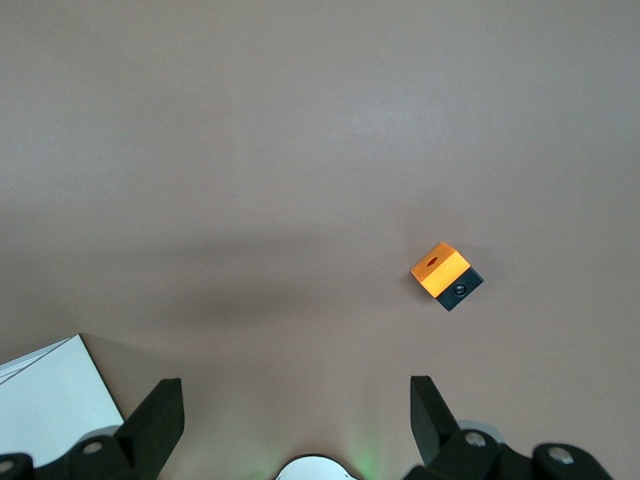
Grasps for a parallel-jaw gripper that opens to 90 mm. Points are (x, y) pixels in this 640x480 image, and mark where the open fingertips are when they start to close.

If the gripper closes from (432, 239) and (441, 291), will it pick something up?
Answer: No

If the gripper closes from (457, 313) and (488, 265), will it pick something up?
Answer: No

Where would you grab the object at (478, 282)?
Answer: [[425, 296], [468, 256]]

